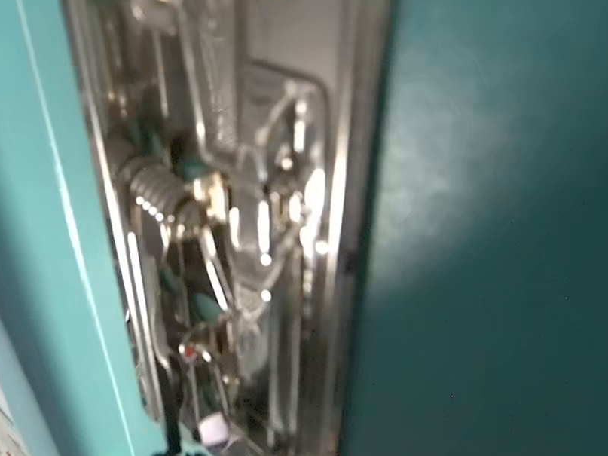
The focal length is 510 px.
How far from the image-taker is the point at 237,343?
0.268ft

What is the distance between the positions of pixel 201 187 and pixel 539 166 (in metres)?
0.039

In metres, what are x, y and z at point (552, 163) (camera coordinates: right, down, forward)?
(0.019, -0.005, 0.047)

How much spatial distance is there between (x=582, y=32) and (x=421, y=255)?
2.5 cm

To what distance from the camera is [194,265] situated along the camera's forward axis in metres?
0.078

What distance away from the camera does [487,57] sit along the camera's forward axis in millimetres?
45

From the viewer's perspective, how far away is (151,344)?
0.086 metres

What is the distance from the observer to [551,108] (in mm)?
45

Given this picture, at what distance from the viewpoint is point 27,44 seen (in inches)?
2.55

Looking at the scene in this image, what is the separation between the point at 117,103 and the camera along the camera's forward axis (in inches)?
2.51

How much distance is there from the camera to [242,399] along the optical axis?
88 millimetres

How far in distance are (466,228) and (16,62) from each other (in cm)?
6.3

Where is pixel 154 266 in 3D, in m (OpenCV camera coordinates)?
(-0.025, 0.006, 0.079)

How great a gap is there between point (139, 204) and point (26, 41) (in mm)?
28

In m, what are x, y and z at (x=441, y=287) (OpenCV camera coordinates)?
(0.014, 0.006, 0.061)

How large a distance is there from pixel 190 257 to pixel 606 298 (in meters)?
0.050

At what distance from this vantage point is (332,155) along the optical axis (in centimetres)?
5.6

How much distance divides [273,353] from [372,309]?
18 millimetres
